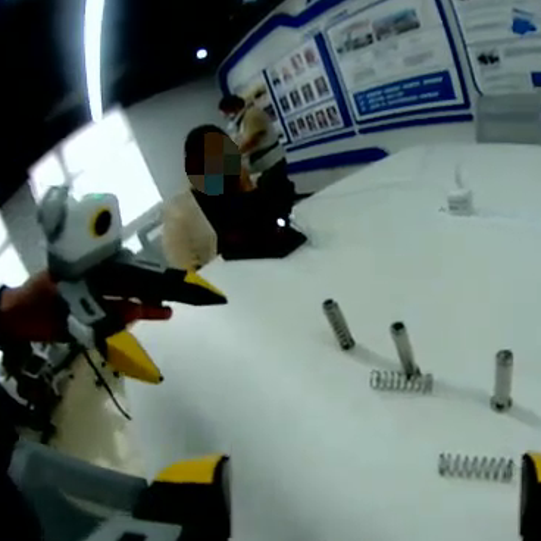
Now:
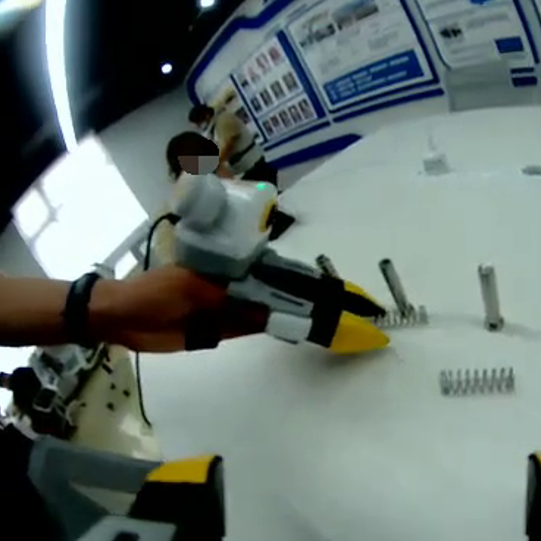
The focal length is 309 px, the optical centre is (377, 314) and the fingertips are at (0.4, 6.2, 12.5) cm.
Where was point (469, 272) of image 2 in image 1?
[484, 343]
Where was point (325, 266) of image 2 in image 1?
[333, 312]
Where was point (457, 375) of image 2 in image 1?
[456, 459]
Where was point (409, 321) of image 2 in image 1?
[413, 386]
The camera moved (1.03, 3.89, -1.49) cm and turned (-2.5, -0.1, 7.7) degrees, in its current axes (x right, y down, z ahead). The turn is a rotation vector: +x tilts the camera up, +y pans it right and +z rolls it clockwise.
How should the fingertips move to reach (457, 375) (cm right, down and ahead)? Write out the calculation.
Match in image 1: (456, 459)
Lens distortion: too large to triangulate
Depth by eye ≈ 20.8 cm
Right of the camera ≈ 5.7 cm
Down from the camera ≈ 4.3 cm
From the fingertips = (right, down, depth) - fingertips = (5.7, 4.3, 20.8) - (0.4, 6.2, 12.5) = (5.3, -1.9, 8.3) cm
Between the fingers? no
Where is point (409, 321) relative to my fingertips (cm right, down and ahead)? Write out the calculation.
Match in image 1: (413, 386)
Lens distortion: small
Corrected for the turn = (413, 386) rotated by (2.5, 0.1, -7.7) degrees = (422, 367)
Parallax in y = 367 - 321 = 46 px
Pixels from centre = 367 - 314 = 53 px
Depth = (focal length · move down - pixels from centre · move ahead) / parallax = (309 · 3.89 - 53 · (-1.49)) / 46 = (1202.01 - (-78.97)) / 46 = 1280.98 / 46 = 27.8 cm
Right of the camera = (x - centre x) · depth / focal length = (409 - 377) · 27.8 / 309 = 2.9 cm
Down from the camera = (y - centre y) · depth / focal length = (321 - 314) · 27.8 / 309 = 0.6 cm
From the fingertips = (right, down, depth) - fingertips = (2.9, 0.6, 27.8) - (0.4, 6.2, 12.5) = (2.5, -5.6, 15.3) cm
Between the fingers? no
